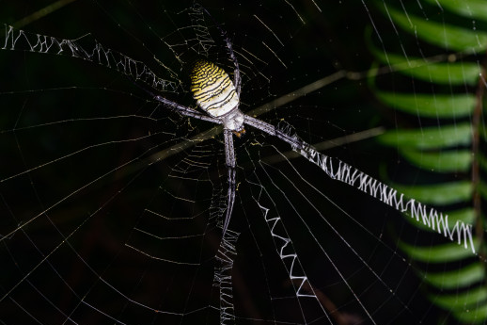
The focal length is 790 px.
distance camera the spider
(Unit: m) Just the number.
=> 0.208
